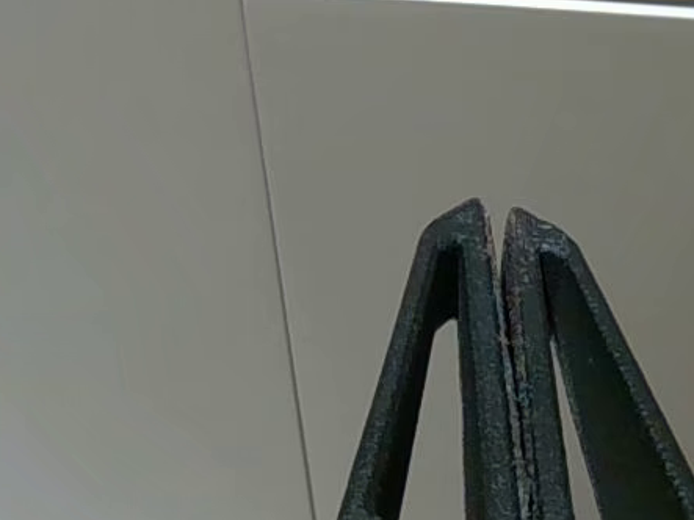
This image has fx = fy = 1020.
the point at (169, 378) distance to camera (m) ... 0.44
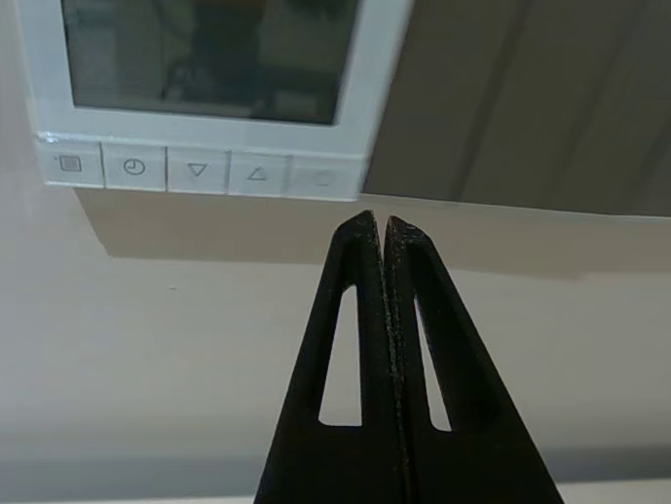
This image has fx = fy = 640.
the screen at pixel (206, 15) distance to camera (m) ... 0.14
